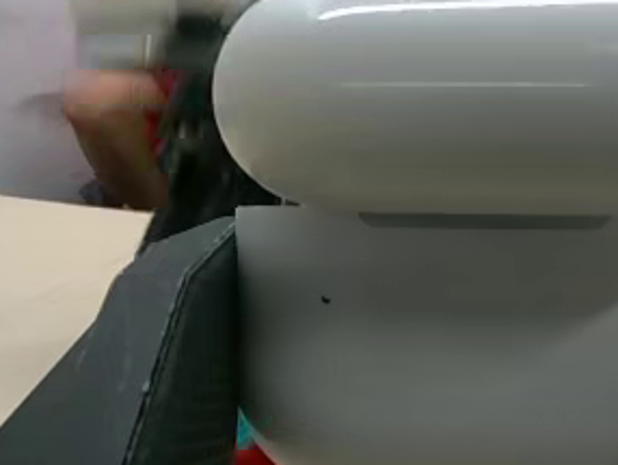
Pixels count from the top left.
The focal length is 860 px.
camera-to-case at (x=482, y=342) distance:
8.6 centimetres.
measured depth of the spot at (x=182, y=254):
9.0 centimetres.
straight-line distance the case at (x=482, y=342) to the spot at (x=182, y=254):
3.2 centimetres.
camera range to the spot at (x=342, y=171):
8.1 centimetres.
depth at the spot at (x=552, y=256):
8.4 centimetres.
